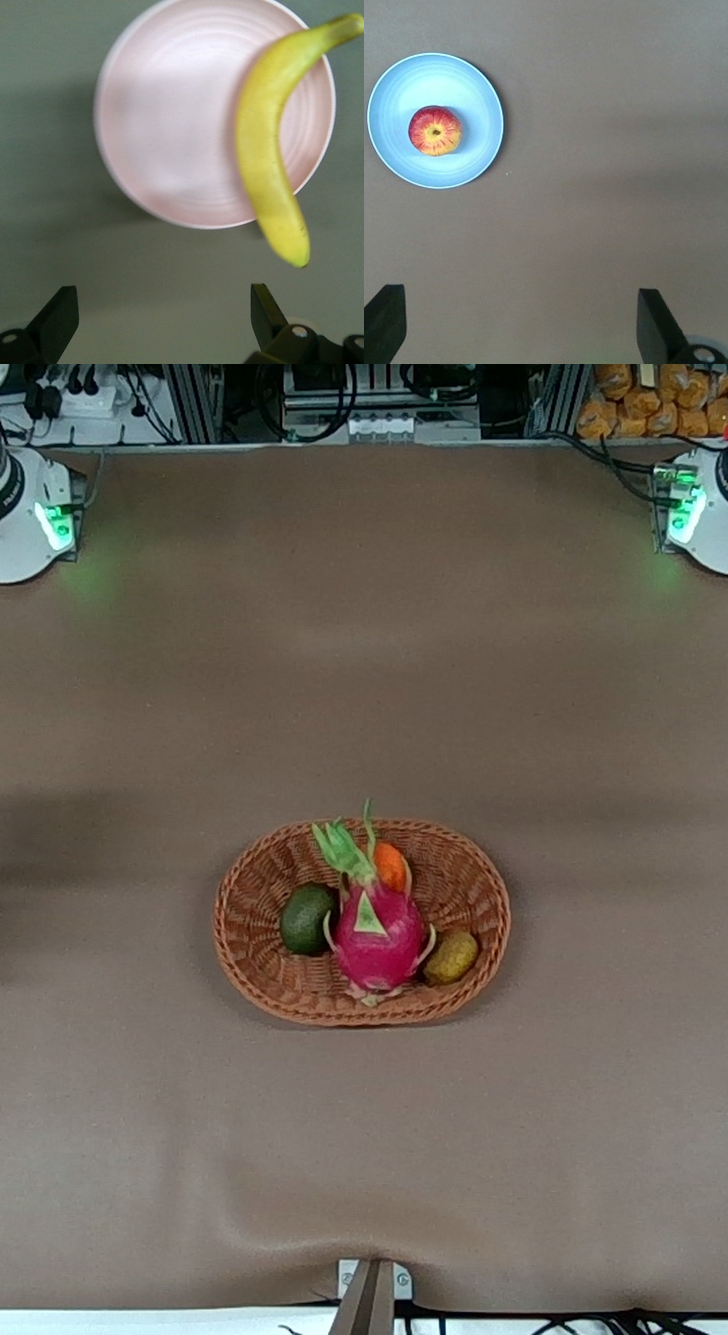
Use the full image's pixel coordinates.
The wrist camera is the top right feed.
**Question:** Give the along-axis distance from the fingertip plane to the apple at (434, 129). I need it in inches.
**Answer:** 15.0 inches

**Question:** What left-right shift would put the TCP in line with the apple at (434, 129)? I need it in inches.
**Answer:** left: 5.7 inches

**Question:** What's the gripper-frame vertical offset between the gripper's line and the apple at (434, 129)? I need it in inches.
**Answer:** up: 2.9 inches

